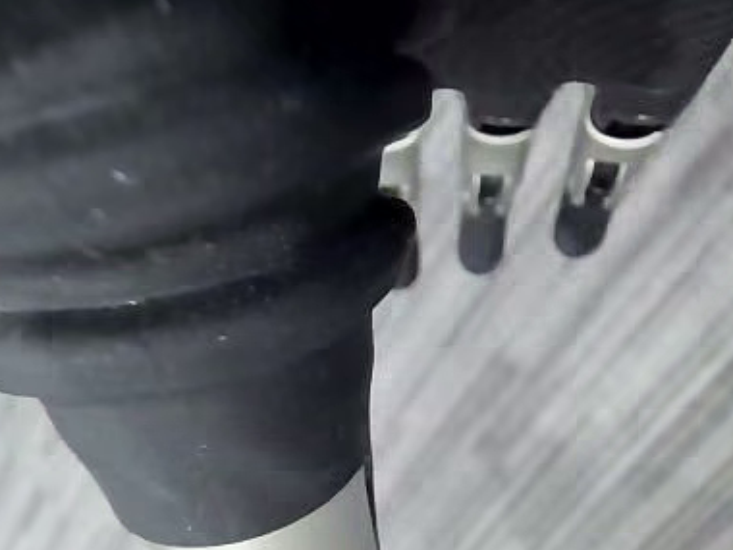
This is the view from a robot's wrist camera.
### Give me the depth of the spot at column 697, row 340. Use centimeters.
48.1 cm

### Distance from the spot at column 446, row 0 to the spot at column 355, row 429? Use centimeters.
4.9 cm

### Give me the direct distance from the spot at column 95, row 240 to the spot at column 477, row 510. Use centimeters.
59.1 cm

### Estimate how far from the lens the spot at column 91, row 14 is. Use centimeters.
4.5 cm

### How far off is the spot at column 697, row 340 from the spot at column 91, row 14? Use centimeters.
54.2 cm

### Tell me the distance from the camera to the spot at column 95, row 240. Use centimeters.
5.2 cm

### Say which is more distant from the camera: the spot at column 477, row 510 or the spot at column 446, row 0.
the spot at column 477, row 510

